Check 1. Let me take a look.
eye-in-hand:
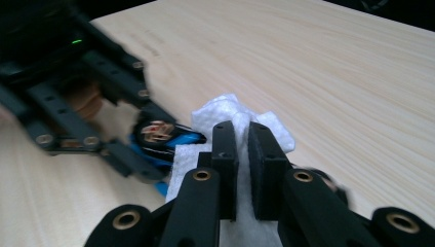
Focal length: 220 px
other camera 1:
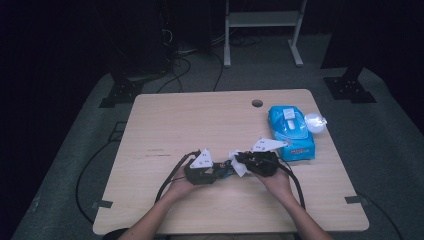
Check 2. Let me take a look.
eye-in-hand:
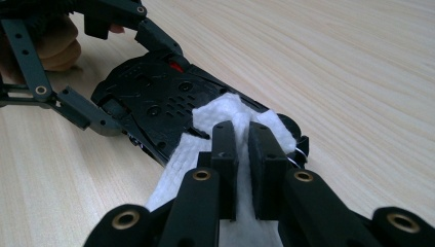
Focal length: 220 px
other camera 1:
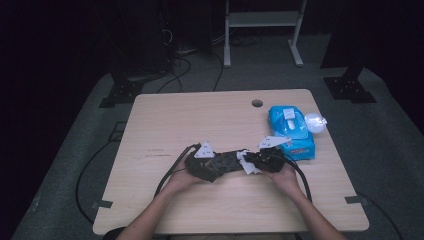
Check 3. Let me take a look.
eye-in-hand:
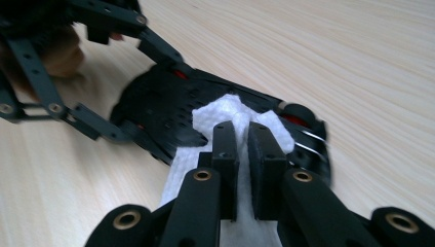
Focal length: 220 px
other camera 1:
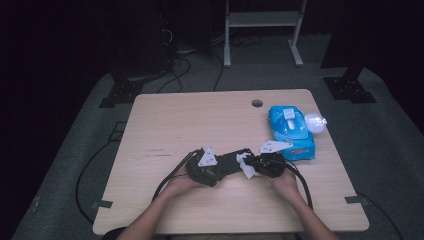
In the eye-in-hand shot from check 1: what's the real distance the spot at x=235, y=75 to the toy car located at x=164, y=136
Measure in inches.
6.5 in.
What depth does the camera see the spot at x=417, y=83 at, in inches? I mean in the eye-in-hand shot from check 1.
9.9 in.
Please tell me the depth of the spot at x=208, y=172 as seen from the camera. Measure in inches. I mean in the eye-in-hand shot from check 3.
2.7 in.
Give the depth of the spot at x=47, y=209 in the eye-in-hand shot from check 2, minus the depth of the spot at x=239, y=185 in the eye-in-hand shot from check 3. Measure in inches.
2.1 in.
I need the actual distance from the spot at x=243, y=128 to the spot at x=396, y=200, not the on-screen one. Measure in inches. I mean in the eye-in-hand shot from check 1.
5.8 in.
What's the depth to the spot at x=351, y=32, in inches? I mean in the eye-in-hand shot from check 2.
9.2 in.
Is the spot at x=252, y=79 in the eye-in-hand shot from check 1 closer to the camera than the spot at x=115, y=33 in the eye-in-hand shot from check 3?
Nope.
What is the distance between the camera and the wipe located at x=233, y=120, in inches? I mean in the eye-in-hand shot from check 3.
3.7 in.
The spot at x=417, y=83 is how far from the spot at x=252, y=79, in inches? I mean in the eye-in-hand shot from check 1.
7.3 in.
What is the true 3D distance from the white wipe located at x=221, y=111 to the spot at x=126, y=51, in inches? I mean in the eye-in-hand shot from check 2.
7.3 in.
